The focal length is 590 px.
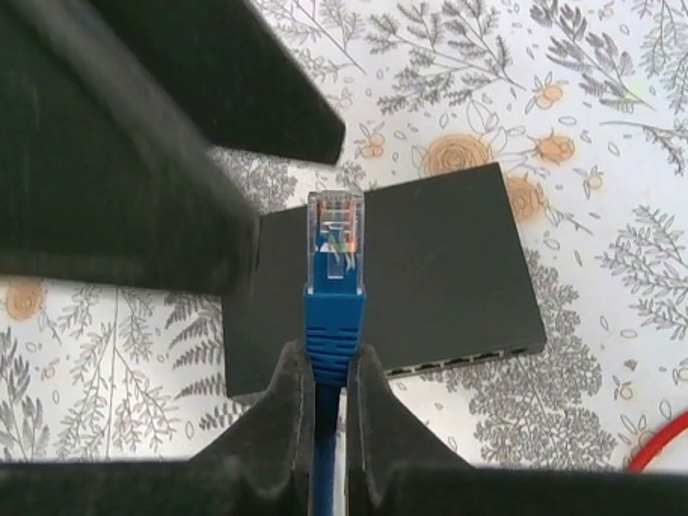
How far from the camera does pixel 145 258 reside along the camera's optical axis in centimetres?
6.8

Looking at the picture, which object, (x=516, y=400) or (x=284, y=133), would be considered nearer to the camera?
(x=284, y=133)

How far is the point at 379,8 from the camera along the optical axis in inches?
16.17

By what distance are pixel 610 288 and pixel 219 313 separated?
21.2 cm

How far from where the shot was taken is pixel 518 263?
291mm

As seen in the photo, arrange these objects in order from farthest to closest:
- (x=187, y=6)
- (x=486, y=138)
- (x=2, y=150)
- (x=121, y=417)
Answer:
(x=486, y=138) > (x=121, y=417) > (x=187, y=6) > (x=2, y=150)

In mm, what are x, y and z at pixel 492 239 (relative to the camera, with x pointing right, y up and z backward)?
(74, 9, -299)

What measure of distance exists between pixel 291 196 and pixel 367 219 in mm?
66

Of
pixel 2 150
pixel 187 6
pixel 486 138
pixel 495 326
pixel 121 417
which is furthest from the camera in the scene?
pixel 486 138

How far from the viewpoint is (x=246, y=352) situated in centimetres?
30.3

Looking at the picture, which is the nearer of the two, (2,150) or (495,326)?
(2,150)

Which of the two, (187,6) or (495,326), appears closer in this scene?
(187,6)

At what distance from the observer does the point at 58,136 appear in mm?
63

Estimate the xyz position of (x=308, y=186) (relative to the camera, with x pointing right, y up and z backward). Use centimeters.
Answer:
(-2.2, 4.3, -36.5)

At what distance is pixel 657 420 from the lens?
0.894 ft

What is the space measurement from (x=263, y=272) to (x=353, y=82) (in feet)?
0.490

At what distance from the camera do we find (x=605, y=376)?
0.936 feet

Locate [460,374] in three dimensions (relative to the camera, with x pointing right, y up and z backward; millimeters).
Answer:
(59, -60, -300)

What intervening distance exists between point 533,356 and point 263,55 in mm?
210

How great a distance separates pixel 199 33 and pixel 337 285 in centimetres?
7.7

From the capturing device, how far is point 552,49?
367 millimetres

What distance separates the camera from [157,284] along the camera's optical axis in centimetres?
6.9
